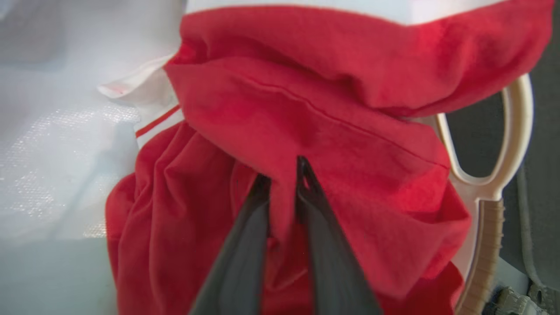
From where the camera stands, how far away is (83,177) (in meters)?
0.117

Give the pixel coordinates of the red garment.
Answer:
[316,131]

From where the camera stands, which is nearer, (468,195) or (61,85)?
(61,85)

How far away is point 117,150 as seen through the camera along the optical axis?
126 mm

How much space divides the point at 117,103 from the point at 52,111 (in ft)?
0.097

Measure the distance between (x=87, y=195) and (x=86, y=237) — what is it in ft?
0.079

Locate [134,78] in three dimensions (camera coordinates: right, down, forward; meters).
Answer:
(-0.083, -0.041, 0.119)

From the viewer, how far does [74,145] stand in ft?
0.373

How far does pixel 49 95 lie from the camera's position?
0.099m

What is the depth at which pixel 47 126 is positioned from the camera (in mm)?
104

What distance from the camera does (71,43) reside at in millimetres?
97

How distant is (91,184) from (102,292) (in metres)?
0.062

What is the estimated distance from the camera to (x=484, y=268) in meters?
0.114

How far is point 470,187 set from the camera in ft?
0.397

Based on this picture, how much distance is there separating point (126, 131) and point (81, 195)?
0.144ft

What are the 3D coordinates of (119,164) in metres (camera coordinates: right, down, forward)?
(-0.098, 0.009, 0.126)
